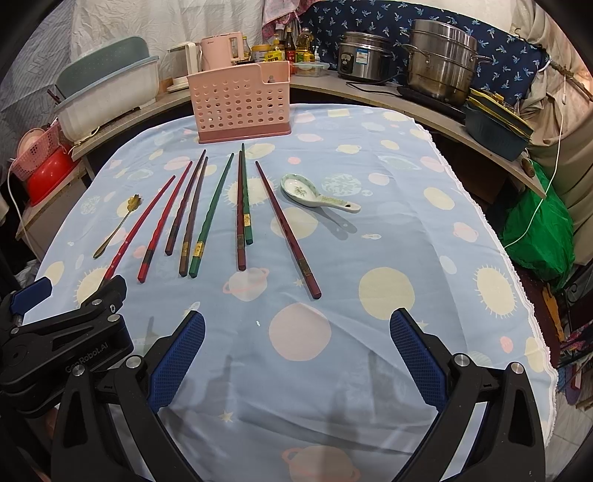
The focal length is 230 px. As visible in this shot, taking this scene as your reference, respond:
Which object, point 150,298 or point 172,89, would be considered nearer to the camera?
point 150,298

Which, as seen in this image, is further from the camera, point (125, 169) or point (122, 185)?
point (125, 169)

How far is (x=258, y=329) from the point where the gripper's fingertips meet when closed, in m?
0.059

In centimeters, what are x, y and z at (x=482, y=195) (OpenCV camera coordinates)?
(64.3, -19.0, 59.7)

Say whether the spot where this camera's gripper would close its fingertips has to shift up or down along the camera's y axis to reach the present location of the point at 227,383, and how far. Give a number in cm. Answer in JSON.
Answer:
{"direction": "down", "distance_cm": 6.1}

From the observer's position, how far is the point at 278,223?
0.817 feet

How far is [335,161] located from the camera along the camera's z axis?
1.068ft

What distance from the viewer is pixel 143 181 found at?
0.320 metres

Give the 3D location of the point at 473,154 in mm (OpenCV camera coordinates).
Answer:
(559, -304, 529)

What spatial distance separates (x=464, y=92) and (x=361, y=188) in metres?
0.752

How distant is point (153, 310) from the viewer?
180 millimetres

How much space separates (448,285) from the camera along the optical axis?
18.6 cm

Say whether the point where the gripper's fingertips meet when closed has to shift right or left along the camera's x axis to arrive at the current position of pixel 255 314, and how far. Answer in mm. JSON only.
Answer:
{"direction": "left", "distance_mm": 36}

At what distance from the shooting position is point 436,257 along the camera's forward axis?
0.208m

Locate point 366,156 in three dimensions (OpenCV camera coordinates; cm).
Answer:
(10.9, -14.8, 33.4)

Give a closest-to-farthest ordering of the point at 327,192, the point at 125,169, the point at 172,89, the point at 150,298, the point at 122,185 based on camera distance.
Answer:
the point at 150,298
the point at 327,192
the point at 122,185
the point at 125,169
the point at 172,89

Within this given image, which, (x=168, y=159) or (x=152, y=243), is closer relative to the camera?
(x=152, y=243)

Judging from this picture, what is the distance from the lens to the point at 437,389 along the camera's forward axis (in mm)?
59

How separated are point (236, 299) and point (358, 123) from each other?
0.421 meters

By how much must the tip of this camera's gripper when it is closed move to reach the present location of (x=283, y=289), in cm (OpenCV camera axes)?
(-1.4, -0.2, 6.6)

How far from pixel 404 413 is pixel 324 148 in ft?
1.210

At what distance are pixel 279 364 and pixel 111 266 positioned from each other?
8.96 inches

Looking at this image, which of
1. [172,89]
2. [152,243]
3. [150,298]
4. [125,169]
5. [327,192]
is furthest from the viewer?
[172,89]

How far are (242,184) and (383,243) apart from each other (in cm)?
19.3

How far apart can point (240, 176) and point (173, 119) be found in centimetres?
56.4

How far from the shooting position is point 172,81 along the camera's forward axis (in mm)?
725

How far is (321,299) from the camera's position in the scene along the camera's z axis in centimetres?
18.8
